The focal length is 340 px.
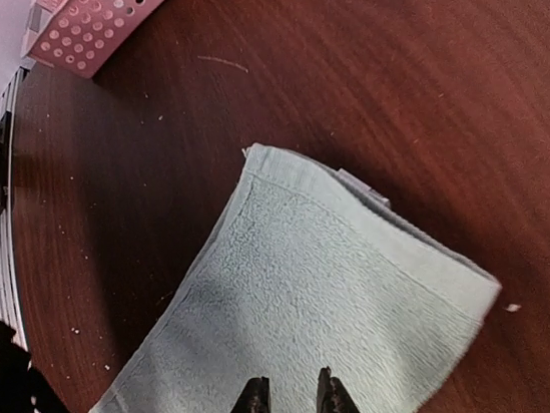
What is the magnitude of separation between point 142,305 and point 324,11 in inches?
9.01

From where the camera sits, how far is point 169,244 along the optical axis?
8.29 inches

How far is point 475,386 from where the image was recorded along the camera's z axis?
4.65 inches

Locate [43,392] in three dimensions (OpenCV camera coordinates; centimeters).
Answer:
(-14.1, 11.1, 15.1)

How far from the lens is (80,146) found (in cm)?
29.3

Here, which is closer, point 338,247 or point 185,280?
point 338,247

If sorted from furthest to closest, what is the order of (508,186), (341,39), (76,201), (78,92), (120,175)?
(78,92) > (76,201) > (120,175) > (341,39) > (508,186)

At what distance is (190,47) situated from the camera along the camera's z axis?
9.62 inches

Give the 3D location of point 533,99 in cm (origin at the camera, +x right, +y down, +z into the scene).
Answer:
(12.8, -5.4, 12.9)

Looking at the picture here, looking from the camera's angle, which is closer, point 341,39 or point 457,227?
point 457,227

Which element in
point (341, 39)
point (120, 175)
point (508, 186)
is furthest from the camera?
point (120, 175)

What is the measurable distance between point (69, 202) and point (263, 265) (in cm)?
22.1

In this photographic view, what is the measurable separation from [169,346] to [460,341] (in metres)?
0.162

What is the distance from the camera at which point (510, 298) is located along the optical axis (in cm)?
12.0

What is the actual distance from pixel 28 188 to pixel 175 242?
277mm

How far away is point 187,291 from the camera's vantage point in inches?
7.70

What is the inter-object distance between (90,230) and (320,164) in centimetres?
20.4

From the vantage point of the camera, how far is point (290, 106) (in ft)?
0.624

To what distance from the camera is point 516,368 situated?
0.111 metres

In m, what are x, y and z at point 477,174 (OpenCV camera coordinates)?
(0.093, -0.015, 0.137)

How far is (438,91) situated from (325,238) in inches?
3.73

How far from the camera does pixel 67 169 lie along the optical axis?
29.6 cm

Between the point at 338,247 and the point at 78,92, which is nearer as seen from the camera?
the point at 338,247
